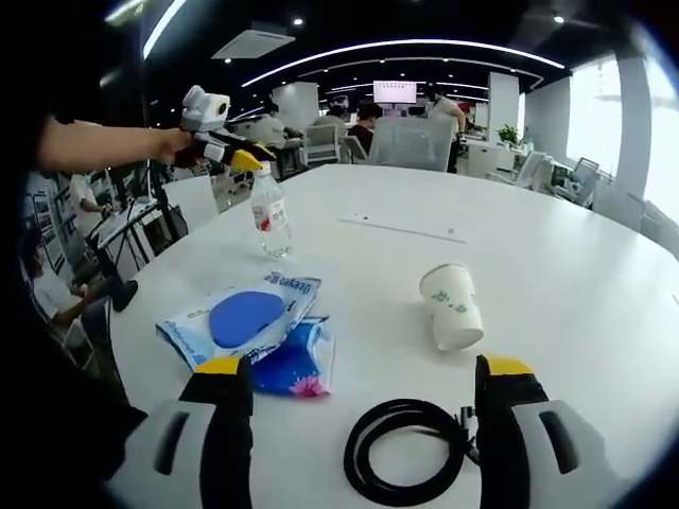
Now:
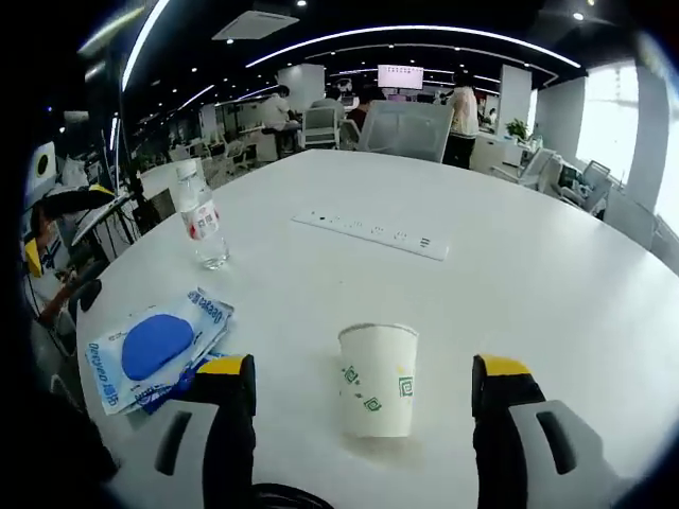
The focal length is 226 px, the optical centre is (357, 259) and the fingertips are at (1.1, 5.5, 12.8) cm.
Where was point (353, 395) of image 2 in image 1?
[446, 306]
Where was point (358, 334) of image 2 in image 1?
[438, 273]
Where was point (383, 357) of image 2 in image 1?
[458, 282]
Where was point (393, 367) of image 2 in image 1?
[466, 288]
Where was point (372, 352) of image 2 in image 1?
[452, 281]
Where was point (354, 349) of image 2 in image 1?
[437, 283]
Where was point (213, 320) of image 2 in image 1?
[302, 292]
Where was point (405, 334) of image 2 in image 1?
[467, 273]
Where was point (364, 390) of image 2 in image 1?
[453, 301]
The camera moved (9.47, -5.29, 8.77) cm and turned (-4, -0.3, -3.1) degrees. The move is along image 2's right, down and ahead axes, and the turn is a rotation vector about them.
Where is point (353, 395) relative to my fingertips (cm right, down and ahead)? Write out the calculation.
Same point in image 1: (446, 306)
Lens distortion: too large to triangulate
Depth ≈ 13.3 cm
Right of the camera ≈ -0.3 cm
Down from the camera ≈ 9.2 cm
From the fingertips = (right, down, depth) − fingertips = (-0.3, 9.2, 13.3) − (1.1, 5.5, 12.8) = (-1.4, 3.7, 0.5) cm
Between the fingers? no
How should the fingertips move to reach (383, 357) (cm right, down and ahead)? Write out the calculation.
Same point in image 1: (458, 282)
Lens distortion: small
With the camera's turn undone = (458, 282) rotated by (4, 0.3, 3.1) degrees = (458, 272)
Shift in y = 272 − 357 = -85 px
Pixels from centre = 272 − 259 = 13 px
Depth = (focal length × move down − pixels from centre × move ahead) ÷ shift = (226 × (-5.29) − 13 × 8.77) ÷ (-85) = (-1195.54 − 114.01) ÷ (-85) = -1309.55 ÷ (-85) = 15.4 cm
Right of the camera ≈ 1.9 cm
Down from the camera ≈ 7.2 cm
From the fingertips = (right, down, depth) − fingertips = (1.9, 7.2, 15.4) − (1.1, 5.5, 12.8) = (0.8, 1.7, 2.6) cm
Between the fingers? no
